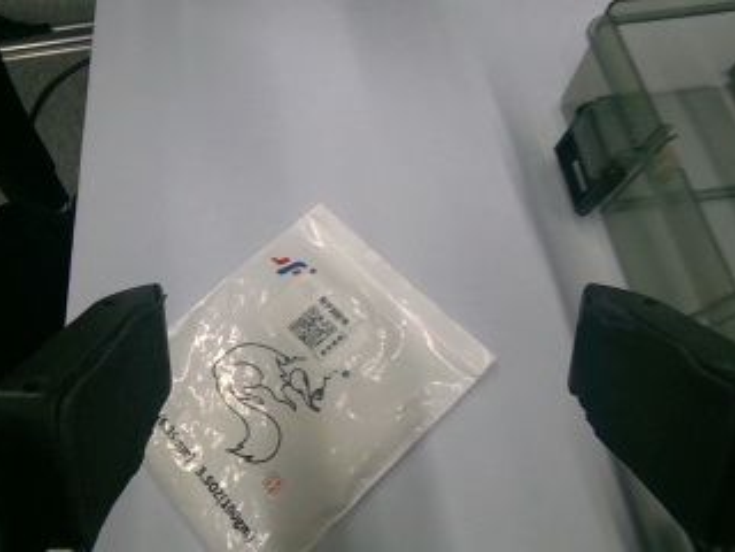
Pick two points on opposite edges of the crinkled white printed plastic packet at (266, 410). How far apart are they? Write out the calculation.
Physical size ≈ 9.5 cm
Opposite edges: (174, 503), (400, 277)
Size in the image = √((400 - 174)² + (503 - 277)²) = 320 px
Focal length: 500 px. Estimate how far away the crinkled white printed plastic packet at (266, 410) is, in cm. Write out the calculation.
Depth = focal length · physical size / size in the image = 500 · 9.5 / 320 = 14.8 cm
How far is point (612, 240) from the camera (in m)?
0.165
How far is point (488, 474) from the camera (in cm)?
14.1
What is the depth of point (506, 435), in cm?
14.5
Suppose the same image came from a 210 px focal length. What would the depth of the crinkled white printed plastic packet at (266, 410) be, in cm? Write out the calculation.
Depth = focal length · physical size / size in the image = 210 · 9.5 / 320 = 6.2 cm
